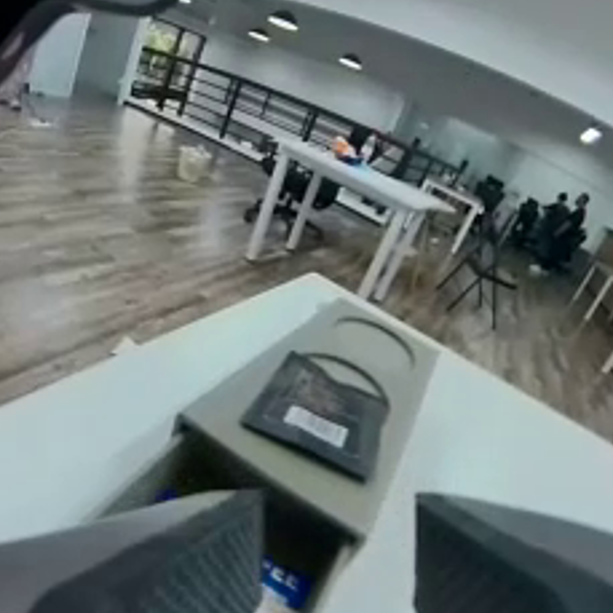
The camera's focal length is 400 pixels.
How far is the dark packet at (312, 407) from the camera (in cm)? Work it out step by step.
Actual size ≈ 7.3 cm
Edges: (266, 386), (377, 438)
Apparent size = √((377 − 266)² + (438 − 386)²) = 123 px
Distance = focal length × actual size ÷ apparent size = 400 × 7.3 ÷ 123 = 23.7 cm
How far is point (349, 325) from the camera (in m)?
0.36
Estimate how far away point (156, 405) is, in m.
0.27
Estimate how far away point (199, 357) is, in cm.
33.8
